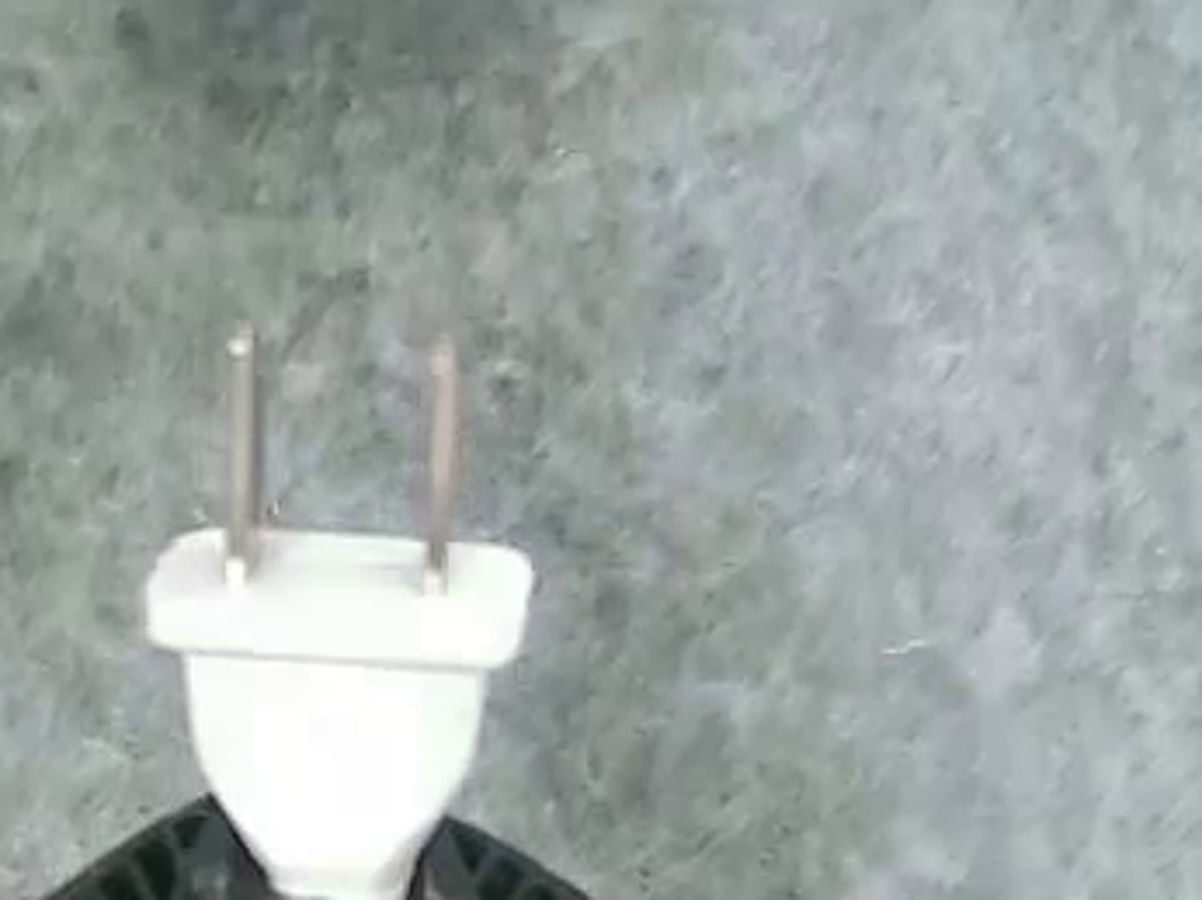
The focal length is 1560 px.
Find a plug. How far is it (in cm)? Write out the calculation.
Pixel: (342, 675)
Edge pixels: (183, 668), (470, 764)
Apparent span = sqrt((470 - 183)^2 + (764 - 668)^2) = 303 px
Real span: about 2.2 cm
Depth = focal length * real span / apparent span = 1560 * 2.2 / 303 = 11.3 cm
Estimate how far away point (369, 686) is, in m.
0.11
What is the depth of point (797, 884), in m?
0.23
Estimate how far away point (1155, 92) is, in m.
0.24
